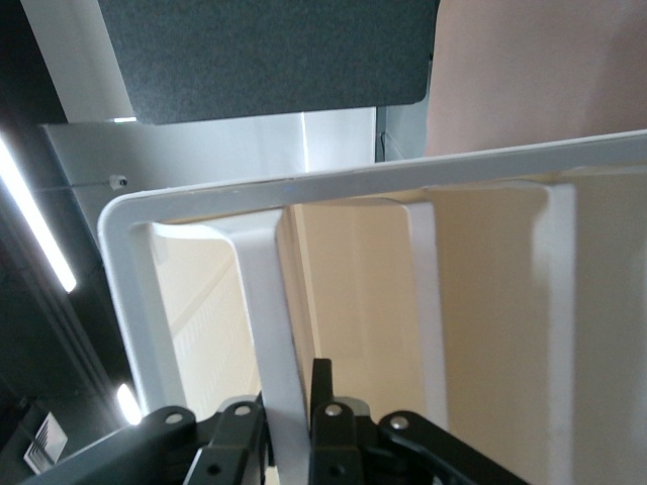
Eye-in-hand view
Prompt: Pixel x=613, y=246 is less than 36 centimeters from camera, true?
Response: yes

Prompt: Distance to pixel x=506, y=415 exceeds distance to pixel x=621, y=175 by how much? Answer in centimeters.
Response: roughly 4 centimeters

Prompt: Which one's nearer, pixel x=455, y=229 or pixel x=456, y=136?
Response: pixel x=455, y=229

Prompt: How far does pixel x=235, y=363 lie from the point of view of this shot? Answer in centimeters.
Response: roughly 26 centimeters

